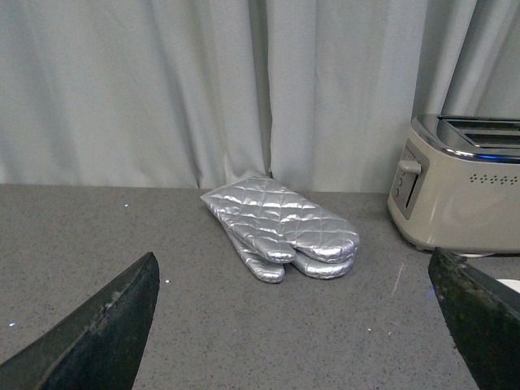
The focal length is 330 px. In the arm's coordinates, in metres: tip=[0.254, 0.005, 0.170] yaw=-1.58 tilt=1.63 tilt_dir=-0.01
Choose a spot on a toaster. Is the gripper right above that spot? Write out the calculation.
Toaster: pixel (463, 188)
Where the gripper would land: below the image
Offset right in the image ≈ 0.280 m
Offset up in the image ≈ 0.327 m
Image right, in the arm's axes = (cos(yaw), sin(yaw)) = (cos(-1.58), sin(-1.58)) = (-0.009, -1.000)
Image up, in the arm's axes = (-sin(yaw), cos(yaw)) = (1.000, -0.009)
Move = offset right × image right + offset up × image up = 0.280 × (-0.009, -1.000) + 0.327 × (1.000, -0.009) = (0.324, -0.283) m
New position = tip + move = (0.254, 0.005) + (0.324, -0.283) = (0.578, -0.278) m
Length of the move = √(0.324² + (-0.283)²) = 0.430 m
Lined up (within 0.02 m)? 0.430 ≥ 0.02, so no
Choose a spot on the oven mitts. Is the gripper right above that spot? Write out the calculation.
Oven mitts: pixel (285, 227)
Where the gripper would land: below the image
Offset right in the image ≈ 0.040 m
Offset up in the image ≈ 0.371 m
Image right, in the arm's axes = (cos(yaw), sin(yaw)) = (cos(-1.58), sin(-1.58)) = (-0.009, -1.000)
Image up, in the arm's axes = (-sin(yaw), cos(yaw)) = (1.000, -0.009)
Move = offset right × image right + offset up × image up = 0.040 × (-0.009, -1.000) + 0.371 × (1.000, -0.009) = (0.371, -0.043) m
New position = tip + move = (0.254, 0.005) + (0.371, -0.043) = (0.625, -0.038) m
Length of the move = √(0.371² + (-0.043)²) = 0.373 m
Lined up (within 0.02 m)? 0.373 ≥ 0.02, so no
